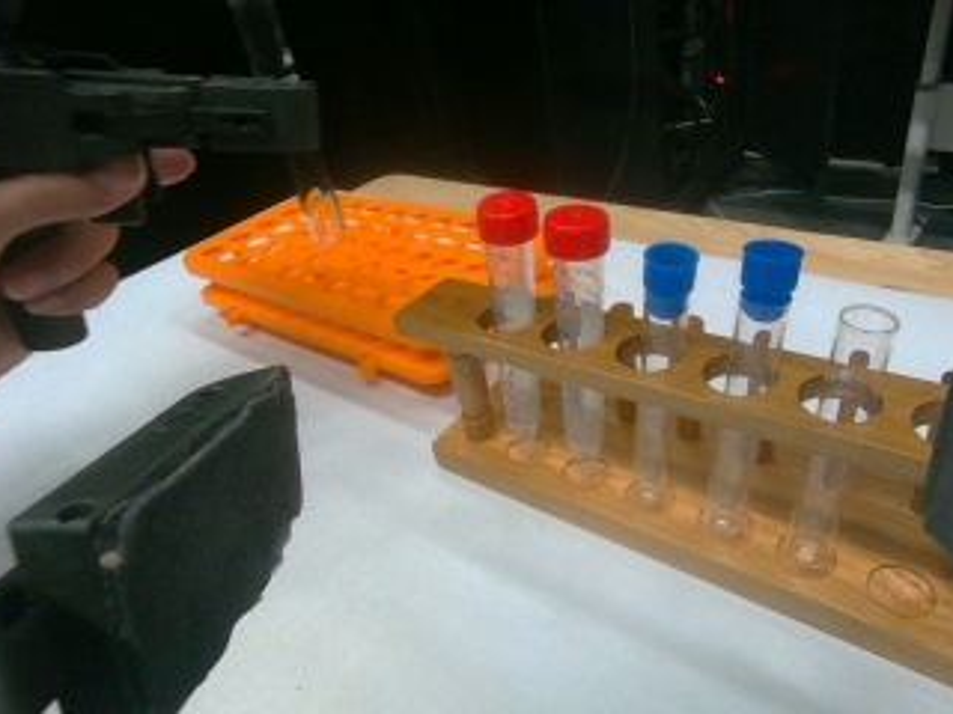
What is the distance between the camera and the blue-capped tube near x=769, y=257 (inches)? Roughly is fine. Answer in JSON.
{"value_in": 7}
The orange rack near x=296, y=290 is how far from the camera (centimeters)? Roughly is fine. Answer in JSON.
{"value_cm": 38}
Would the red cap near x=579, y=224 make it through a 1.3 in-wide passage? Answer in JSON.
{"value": true}
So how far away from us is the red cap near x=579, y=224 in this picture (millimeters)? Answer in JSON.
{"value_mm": 196}
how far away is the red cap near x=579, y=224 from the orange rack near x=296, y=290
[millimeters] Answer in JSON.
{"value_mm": 241}
